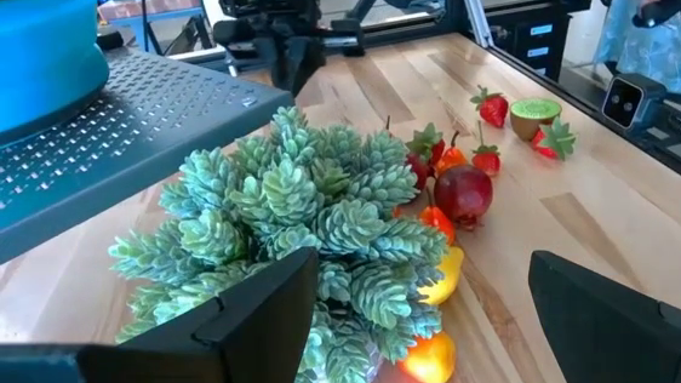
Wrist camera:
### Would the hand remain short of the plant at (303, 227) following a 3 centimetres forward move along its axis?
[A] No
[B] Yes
[B]

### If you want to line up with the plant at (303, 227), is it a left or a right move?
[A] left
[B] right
[A]

